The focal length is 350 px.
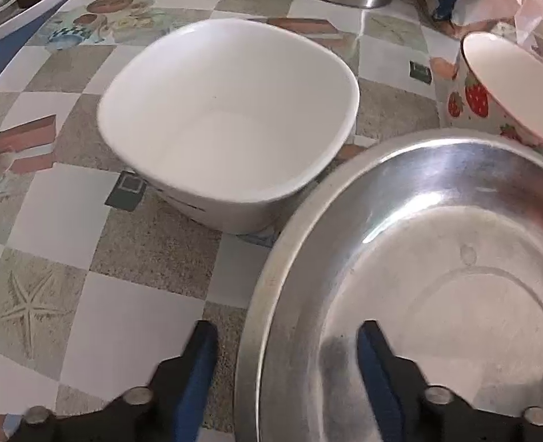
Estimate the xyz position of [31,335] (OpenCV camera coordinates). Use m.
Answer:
(-0.130, 0.059, 0.149)

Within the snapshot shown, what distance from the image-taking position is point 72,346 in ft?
0.491

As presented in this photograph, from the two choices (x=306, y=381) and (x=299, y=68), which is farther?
(x=299, y=68)

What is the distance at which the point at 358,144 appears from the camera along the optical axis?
0.217 m

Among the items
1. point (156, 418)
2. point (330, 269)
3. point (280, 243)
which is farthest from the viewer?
point (330, 269)

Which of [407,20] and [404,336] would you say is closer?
[404,336]

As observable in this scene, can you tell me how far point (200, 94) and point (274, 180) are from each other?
70 mm

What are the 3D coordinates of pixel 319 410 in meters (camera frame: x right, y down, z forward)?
(0.018, 0.072, 0.120)

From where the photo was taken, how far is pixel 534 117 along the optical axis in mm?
215

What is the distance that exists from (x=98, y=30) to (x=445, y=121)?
12.10 inches

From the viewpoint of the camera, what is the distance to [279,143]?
212mm

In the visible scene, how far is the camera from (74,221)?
0.589 feet

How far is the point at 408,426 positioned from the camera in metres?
0.066

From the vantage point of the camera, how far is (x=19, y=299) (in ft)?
0.513

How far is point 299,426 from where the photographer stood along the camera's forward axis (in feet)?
0.369

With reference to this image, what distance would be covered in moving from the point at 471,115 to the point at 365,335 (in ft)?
0.552

